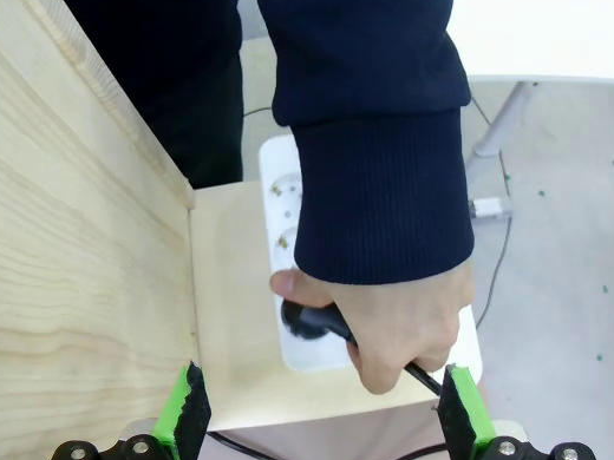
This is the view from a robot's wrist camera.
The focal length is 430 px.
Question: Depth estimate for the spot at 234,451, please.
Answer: 0.336 m

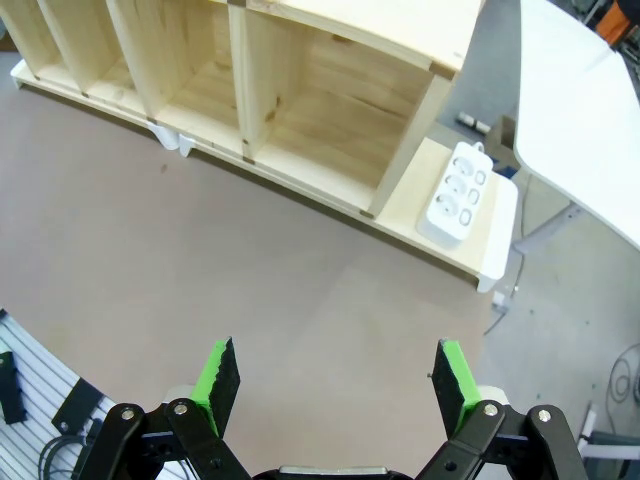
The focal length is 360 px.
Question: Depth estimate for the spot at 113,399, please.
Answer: 0.426 m

